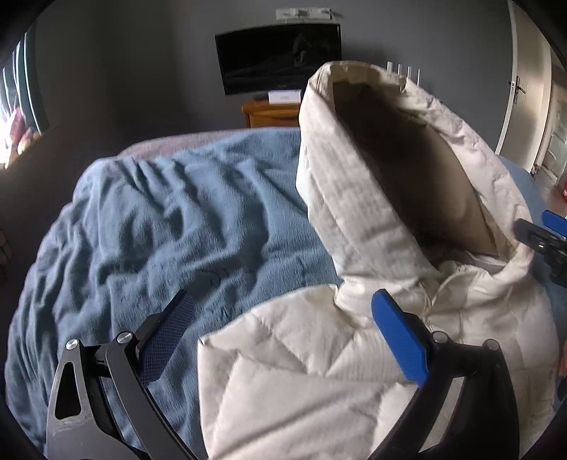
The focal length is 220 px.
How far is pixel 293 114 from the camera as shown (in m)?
0.984

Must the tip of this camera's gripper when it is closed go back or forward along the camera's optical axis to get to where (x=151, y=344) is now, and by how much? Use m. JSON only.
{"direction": "back", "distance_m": 0.067}

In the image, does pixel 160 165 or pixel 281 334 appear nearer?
pixel 281 334

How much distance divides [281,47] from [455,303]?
1.274 meters

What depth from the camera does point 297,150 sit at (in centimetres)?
41.0

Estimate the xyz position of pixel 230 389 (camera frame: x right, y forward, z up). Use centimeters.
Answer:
(-4.9, 16.2, -14.8)

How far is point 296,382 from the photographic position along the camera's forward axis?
6.47 inches

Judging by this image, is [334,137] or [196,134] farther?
[196,134]

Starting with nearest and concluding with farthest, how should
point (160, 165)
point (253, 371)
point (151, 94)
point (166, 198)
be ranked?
point (253, 371)
point (166, 198)
point (160, 165)
point (151, 94)

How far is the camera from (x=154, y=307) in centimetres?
23.2

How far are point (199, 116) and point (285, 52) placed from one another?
743 millimetres

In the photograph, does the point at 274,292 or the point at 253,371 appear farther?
the point at 274,292

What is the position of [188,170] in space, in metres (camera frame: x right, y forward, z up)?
(-0.197, 0.416, 0.130)

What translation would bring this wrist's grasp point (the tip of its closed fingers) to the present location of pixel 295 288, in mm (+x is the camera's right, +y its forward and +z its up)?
(15, 118, -31)

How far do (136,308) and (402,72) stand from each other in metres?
1.554

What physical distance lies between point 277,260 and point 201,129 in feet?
4.730

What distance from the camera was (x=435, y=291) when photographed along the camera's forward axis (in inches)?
6.40

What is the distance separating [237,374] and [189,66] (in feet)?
5.311

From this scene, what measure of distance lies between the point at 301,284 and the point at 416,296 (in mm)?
132

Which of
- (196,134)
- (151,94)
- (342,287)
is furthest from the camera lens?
(151,94)

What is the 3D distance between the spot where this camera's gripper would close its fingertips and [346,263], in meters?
0.076

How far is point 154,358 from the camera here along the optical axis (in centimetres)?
6.4

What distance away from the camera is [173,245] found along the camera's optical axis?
0.290 m

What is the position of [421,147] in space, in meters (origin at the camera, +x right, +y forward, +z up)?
(0.131, 0.163, 0.080)

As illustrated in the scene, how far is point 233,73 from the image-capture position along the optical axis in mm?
984

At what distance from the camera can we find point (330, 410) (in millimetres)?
143

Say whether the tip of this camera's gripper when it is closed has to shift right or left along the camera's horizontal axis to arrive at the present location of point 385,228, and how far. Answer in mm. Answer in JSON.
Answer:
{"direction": "right", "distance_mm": 77}
